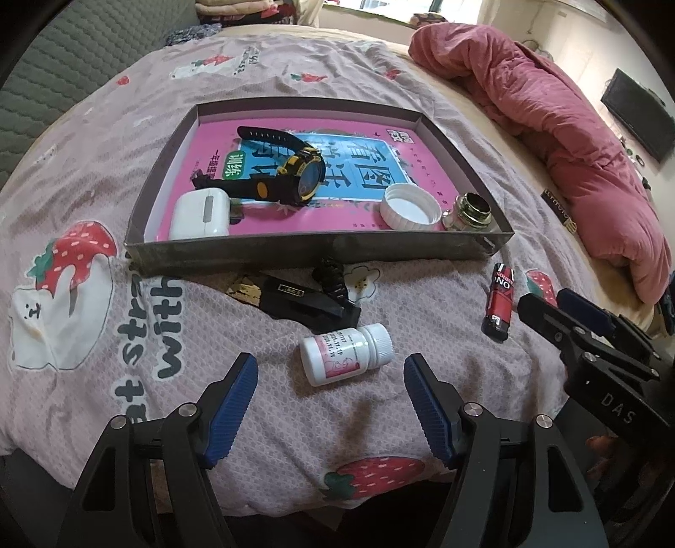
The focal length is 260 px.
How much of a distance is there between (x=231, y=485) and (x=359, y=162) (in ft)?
0.954

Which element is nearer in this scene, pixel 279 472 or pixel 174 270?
pixel 279 472

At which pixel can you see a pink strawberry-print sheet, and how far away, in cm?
(116,204), 17.4 cm

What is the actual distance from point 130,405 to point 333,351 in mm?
130

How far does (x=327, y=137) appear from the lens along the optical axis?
0.846 feet

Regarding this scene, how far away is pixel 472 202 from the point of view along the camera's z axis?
19.1 cm

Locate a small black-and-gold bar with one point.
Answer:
[559, 209]

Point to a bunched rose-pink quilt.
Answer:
(561, 127)

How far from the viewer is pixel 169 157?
184 mm

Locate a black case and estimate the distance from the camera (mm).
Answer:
[308, 302], 156 mm

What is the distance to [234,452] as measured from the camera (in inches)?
4.64

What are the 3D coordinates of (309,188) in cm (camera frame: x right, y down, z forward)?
(-1.8, -7.8, 19.0)

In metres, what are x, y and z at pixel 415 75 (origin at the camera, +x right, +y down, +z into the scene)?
(0.196, -0.510, 0.443)

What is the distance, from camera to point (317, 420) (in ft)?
0.441

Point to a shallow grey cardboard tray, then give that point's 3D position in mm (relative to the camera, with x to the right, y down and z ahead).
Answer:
(321, 249), at (-8, -25, 163)

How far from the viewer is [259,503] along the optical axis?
0.118 metres

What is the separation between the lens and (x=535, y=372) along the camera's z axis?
16.5 centimetres

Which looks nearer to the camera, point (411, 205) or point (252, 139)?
point (411, 205)

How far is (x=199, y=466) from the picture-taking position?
0.053m

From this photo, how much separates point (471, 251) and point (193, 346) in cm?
22.3

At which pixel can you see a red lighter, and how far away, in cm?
[500, 302], 18.8 cm

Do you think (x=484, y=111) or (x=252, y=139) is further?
(x=484, y=111)

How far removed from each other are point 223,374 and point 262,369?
0.023 m
